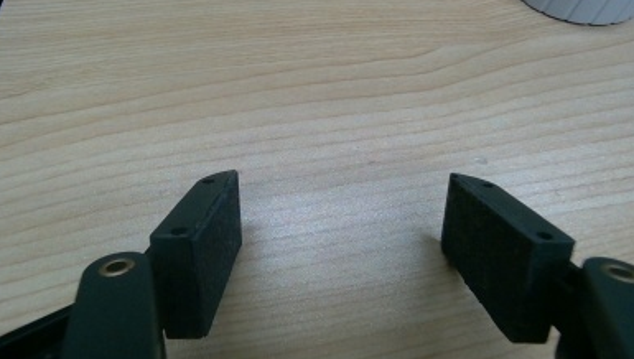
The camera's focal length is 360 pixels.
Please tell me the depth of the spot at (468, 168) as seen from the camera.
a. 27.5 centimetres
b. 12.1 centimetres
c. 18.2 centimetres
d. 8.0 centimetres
b
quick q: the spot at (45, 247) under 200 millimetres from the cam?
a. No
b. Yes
b
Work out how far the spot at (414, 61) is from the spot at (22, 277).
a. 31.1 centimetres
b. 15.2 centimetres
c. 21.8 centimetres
b
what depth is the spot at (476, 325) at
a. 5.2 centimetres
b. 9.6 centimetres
b
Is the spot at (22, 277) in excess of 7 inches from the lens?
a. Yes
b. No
b
